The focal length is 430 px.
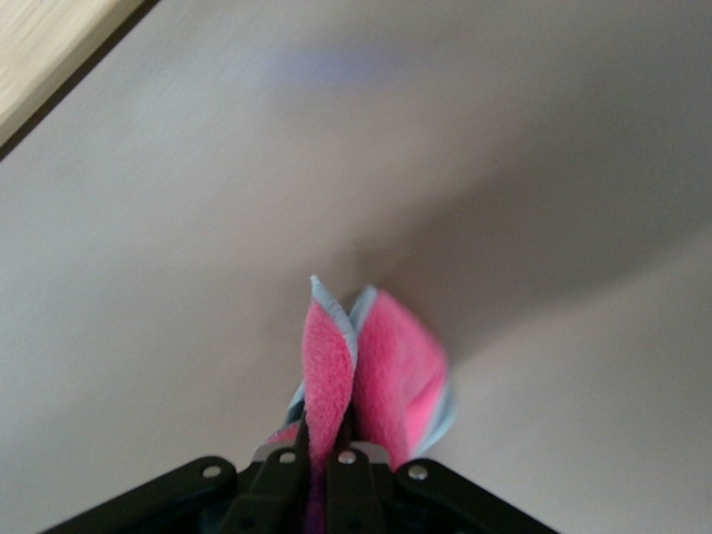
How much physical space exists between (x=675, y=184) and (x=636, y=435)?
14.3cm

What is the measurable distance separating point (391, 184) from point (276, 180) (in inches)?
1.83

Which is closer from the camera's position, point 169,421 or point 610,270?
point 610,270

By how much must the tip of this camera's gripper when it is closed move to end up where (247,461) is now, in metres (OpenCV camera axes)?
(-0.053, 0.050, 0.081)

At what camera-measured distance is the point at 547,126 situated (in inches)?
6.49

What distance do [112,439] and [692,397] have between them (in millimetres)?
315

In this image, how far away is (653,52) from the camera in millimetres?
153

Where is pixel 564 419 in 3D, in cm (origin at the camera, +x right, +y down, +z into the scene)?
(11.1, 8.2, 23.1)

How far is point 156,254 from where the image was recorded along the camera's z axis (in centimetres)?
19.0

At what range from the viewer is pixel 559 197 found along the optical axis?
177 millimetres

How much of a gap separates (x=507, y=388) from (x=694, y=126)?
0.461 feet

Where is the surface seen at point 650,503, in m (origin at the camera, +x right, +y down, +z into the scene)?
(0.177, 0.143, 0.260)

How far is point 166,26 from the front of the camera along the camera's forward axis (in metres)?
0.151

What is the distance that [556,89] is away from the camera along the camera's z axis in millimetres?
159

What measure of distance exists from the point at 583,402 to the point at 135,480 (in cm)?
26.0

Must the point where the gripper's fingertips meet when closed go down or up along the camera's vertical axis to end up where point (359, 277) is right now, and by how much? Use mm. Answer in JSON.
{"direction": "up", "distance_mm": 56}

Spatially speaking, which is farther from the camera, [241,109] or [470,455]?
[470,455]

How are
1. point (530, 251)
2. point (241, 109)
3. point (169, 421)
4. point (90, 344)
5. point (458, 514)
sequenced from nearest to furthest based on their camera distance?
point (458, 514), point (241, 109), point (530, 251), point (90, 344), point (169, 421)

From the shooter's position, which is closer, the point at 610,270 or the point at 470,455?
the point at 610,270

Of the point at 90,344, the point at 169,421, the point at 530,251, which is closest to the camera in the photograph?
the point at 530,251

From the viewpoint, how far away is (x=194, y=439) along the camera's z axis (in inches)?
9.45

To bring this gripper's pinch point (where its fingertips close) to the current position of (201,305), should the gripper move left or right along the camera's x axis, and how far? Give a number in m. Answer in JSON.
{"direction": "left", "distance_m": 0.063}

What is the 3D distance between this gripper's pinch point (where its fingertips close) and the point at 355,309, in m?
0.045

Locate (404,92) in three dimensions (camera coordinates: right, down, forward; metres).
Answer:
(0.017, -0.066, 0.160)

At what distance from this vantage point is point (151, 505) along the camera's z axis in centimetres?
9.6

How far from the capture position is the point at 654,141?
167 mm

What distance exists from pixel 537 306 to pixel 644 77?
0.330ft
